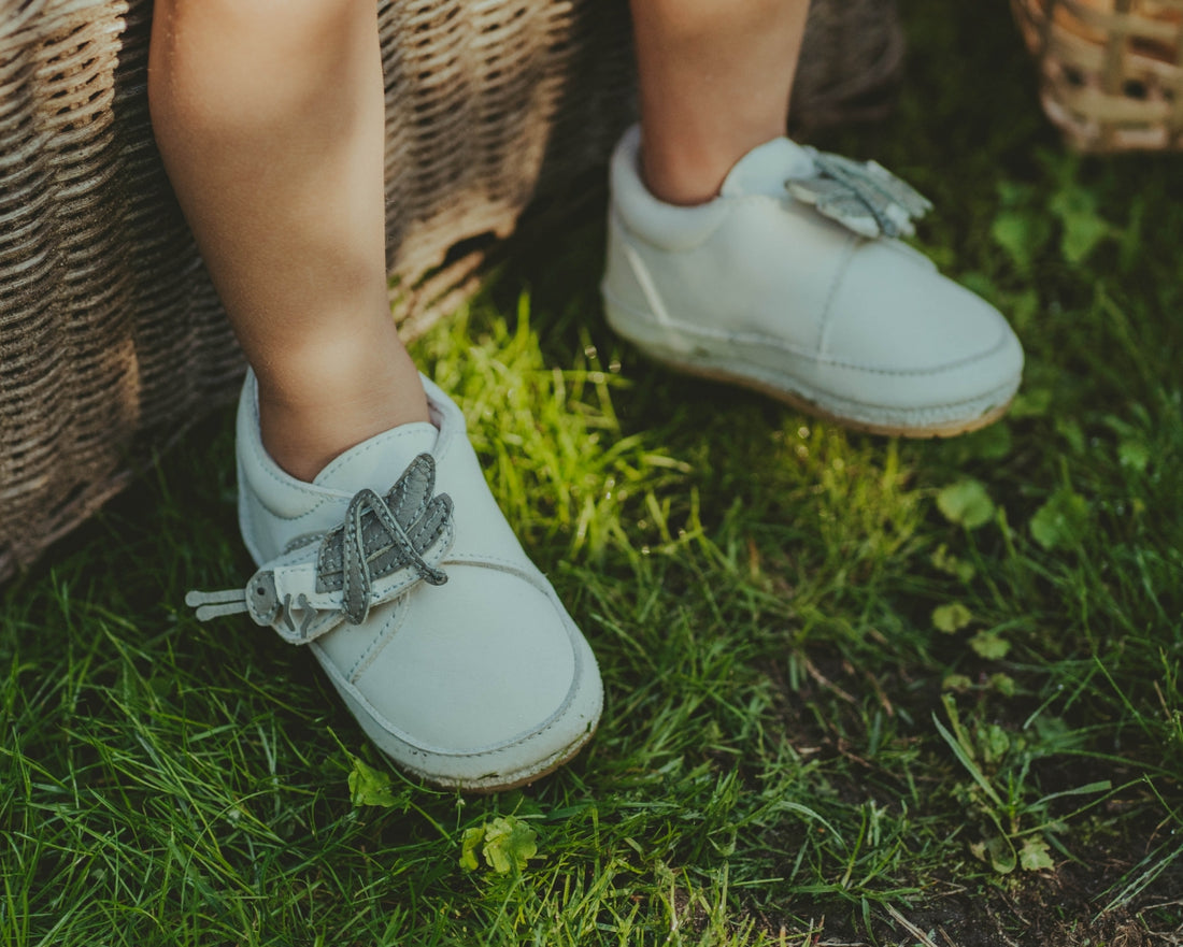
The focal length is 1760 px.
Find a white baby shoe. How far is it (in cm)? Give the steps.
Position in the image: (416, 602)
Endpoints: (239, 403), (558, 765)
Span in pixels = sqrt((558 - 239)^2 + (765 - 403)^2) = 482 px
True span: about 12.6 cm
Depth = focal length * true span / span in pixels = 1760 * 12.6 / 482 = 46.0 cm
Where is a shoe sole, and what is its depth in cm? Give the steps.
Position in the image: (803, 400)
Endpoints: (608, 321), (988, 425)
Span in pixels = sqrt((988 - 608)^2 + (425 - 321)^2) = 394 px
True span: about 12.0 cm
Depth = focal length * true span / span in pixels = 1760 * 12.0 / 394 = 53.6 cm
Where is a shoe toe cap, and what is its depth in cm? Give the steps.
Position in the image: (473, 677)
Endpoints: (333, 675), (599, 677)
Span in pixels = sqrt((599 - 333)^2 + (677 - 675)^2) = 266 px
True span: about 6.9 cm
Depth = focal length * true span / span in pixels = 1760 * 6.9 / 266 = 45.7 cm
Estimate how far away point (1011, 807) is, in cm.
46.8
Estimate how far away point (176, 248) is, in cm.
48.5
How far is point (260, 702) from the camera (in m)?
0.49
